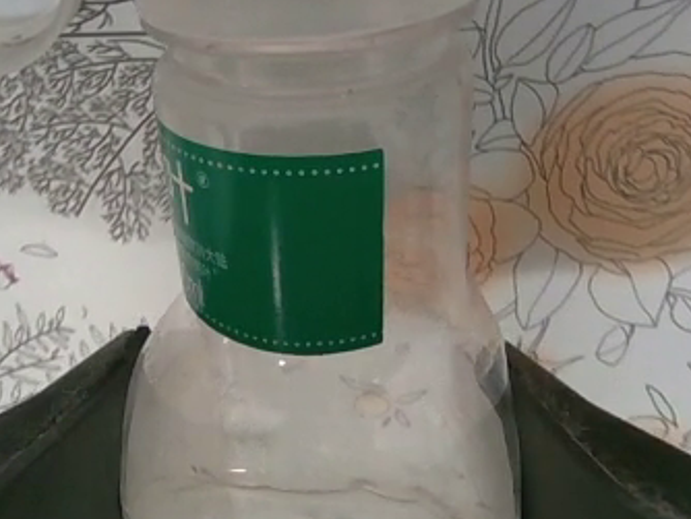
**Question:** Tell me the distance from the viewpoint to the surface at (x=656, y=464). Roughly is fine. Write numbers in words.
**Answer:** Nine centimetres

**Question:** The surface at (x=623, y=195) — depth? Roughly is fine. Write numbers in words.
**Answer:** Fifteen centimetres

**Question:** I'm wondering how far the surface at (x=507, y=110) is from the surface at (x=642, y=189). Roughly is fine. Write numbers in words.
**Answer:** Three centimetres

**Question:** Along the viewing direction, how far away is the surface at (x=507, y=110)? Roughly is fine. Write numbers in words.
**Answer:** Fourteen centimetres

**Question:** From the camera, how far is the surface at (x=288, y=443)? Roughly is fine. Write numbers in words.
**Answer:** Twelve centimetres

